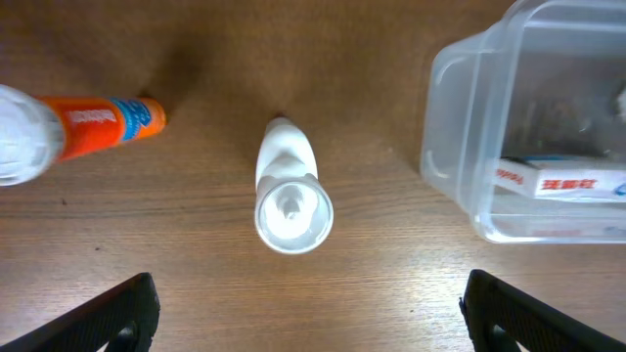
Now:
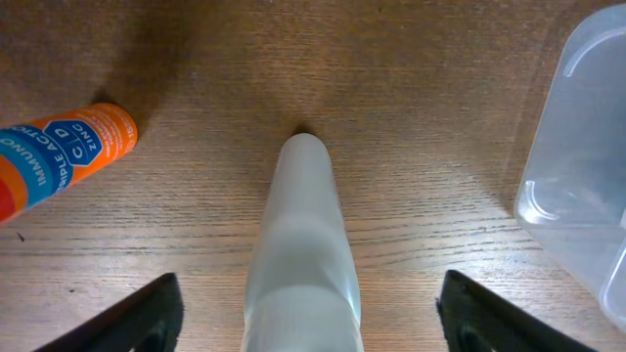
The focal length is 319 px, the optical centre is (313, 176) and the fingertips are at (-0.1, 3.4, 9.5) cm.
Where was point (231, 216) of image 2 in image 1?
[228, 181]
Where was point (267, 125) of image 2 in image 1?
[255, 114]
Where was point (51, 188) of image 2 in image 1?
[133, 133]
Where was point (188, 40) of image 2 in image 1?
[205, 59]
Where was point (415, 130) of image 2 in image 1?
[352, 118]
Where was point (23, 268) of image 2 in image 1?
[60, 229]
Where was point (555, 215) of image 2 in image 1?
[447, 174]
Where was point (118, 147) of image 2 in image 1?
[158, 124]
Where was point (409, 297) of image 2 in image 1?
[358, 244]
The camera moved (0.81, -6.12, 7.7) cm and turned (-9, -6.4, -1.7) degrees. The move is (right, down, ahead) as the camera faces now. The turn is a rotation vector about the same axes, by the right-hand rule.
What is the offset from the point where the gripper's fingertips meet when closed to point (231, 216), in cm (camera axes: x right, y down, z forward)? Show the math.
Match in image 1: (228, 181)
Lens distortion: small
Corrected for the turn = (228, 181) rotated by (9, 6.4, 1.7) degrees = (265, 129)
Shift in y = 129 − 216 = -87 px
Pixels from centre = 129 − 176 = -47 px
Depth = (focal length × move down − pixels from centre × move ahead) ÷ shift = (319 × (-6.12) − (-47) × 7.7) ÷ (-87) = (-1952.28 − (-361.9)) ÷ (-87) = -1590.38 ÷ (-87) = 18.3 cm
Right of the camera = (x − centre x) × depth ÷ focal length = (231 − 313) × 18.3 ÷ 319 = -4.7 cm
Down from the camera = (y − centre y) × depth ÷ focal length = (216 − 176) × 18.3 ÷ 319 = 2.3 cm
From the fingertips = (right, down, depth) − fingertips = (-4.7, 2.3, 18.3) − (-0.1, 3.4, 9.5) = (-4.6, -1.1, 8.8) cm
Between the fingers? no
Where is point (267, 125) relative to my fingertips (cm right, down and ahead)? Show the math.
Match in image 1: (255, 114)
Lens distortion: small
Corrected for the turn = (255, 114) rotated by (9, 6.4, 1.7) degrees = (292, 60)
Shift in y = 60 − 125 = -65 px
Pixels from centre = 60 − 176 = -116 px
Depth = (focal length × move down − pixels from centre × move ahead) ÷ shift = (319 × (-6.12) − (-116) × 7.7) ÷ (-65) = (-1952.28 − (-893.2)) ÷ (-65) = -1059.08 ÷ (-65) = 16.3 cm
Right of the camera = (x − centre x) × depth ÷ focal length = (267 − 313) × 16.3 ÷ 319 = -2.4 cm
Down from the camera = (y − centre y) × depth ÷ focal length = (125 − 176) × 16.3 ÷ 319 = -2.6 cm
From the fingertips = (right, down, depth) − fingertips = (-2.4, -2.6, 16.3) − (-0.1, 3.4, 9.5) = (-2.3, -6.0, 6.8) cm
Between the fingers? no
